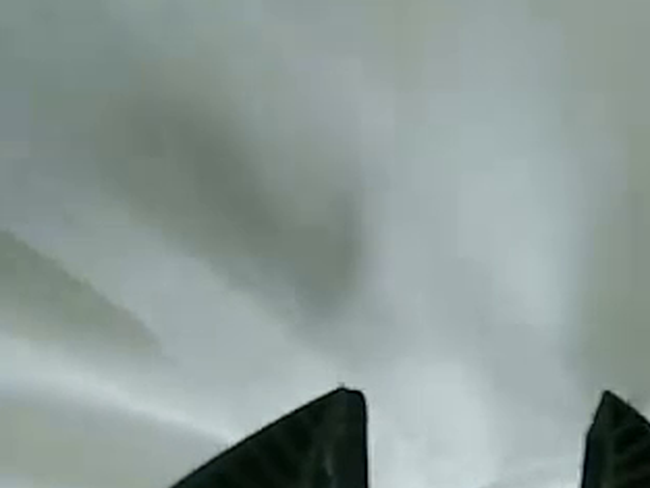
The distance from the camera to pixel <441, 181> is 5.3 in.
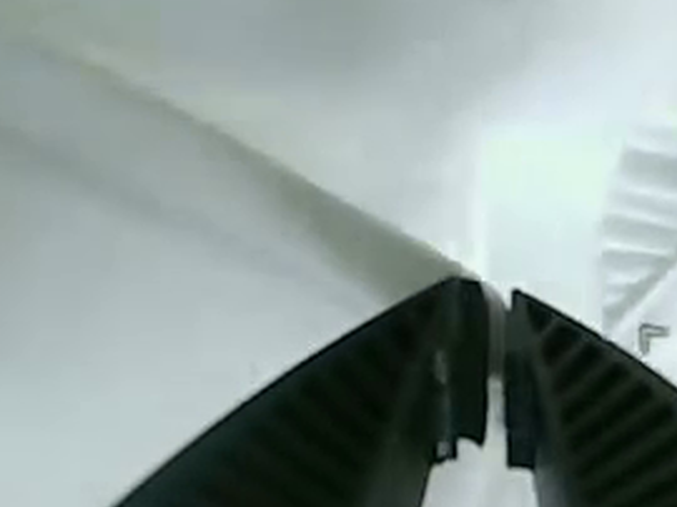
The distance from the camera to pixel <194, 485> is 4.0 in.
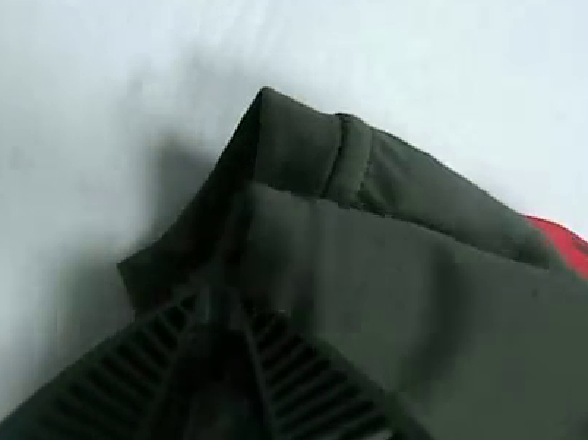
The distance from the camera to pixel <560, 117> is 8.4 in.
